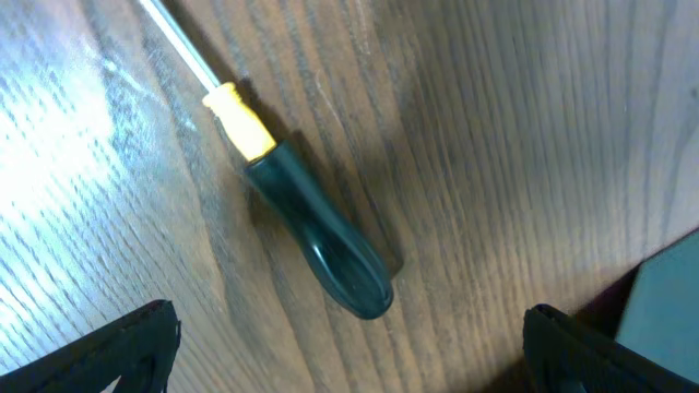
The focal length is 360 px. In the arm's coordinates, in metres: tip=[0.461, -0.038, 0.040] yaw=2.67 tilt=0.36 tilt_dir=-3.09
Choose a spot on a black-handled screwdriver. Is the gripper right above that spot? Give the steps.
Black-handled screwdriver: pixel (347, 266)
Spot straight below the gripper: (321, 270)
Offset right in the picture: about 0.009 m
Offset up in the picture: about 0.000 m
Picture right, in the arm's axes = (cos(yaw), sin(yaw)) = (cos(2.67), sin(2.67)) = (-0.891, 0.454)
Picture up, in the arm's axes = (-sin(yaw), cos(yaw)) = (-0.454, -0.891)
Move = offset right * picture right + offset up * picture up = 0.009 * (-0.891, 0.454) + 0.000 * (-0.454, -0.891) = (-0.008, 0.004) m
New position = tip + move = (0.461, -0.038) + (-0.008, 0.004) = (0.453, -0.034) m
Length of the move = sqrt((-0.008)^2 + 0.004^2) = 0.009 m
Lined up (within 0.02 m)? 0.009 < 0.02, so yes
